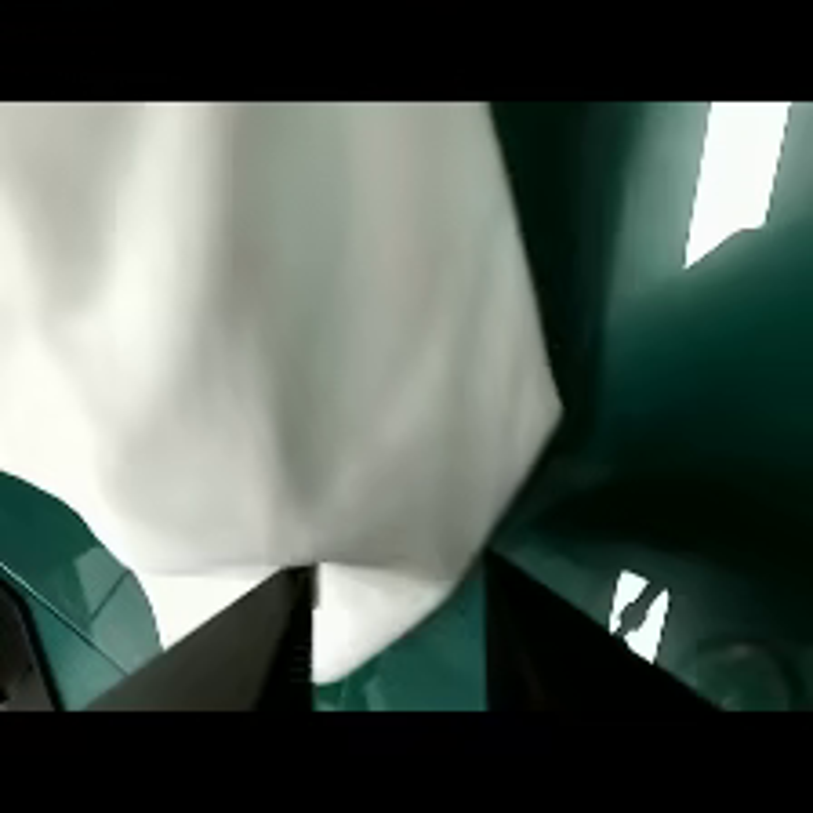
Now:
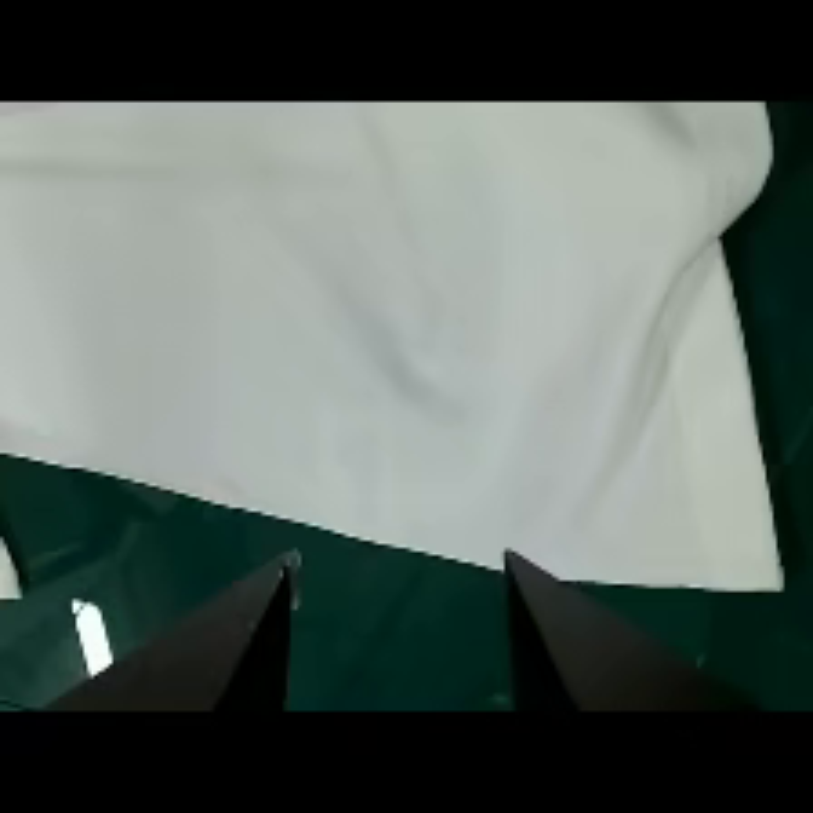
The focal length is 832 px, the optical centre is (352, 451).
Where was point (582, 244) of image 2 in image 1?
out of view
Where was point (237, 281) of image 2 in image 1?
out of view
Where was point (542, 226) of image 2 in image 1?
out of view
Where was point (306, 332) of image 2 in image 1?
out of view
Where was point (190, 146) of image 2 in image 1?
out of view
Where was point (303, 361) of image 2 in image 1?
out of view
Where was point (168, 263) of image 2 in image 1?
out of view
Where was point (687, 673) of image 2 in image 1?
on the gripper
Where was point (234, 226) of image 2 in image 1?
out of view
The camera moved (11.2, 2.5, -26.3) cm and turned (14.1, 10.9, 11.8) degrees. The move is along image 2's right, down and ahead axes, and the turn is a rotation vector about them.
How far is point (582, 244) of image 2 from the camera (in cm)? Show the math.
Match in image 1: out of view, so can't triangulate
Estimated depth: about 29.4 cm
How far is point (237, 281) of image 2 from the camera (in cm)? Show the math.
Match in image 1: out of view, so can't triangulate
Estimated depth: about 35.6 cm
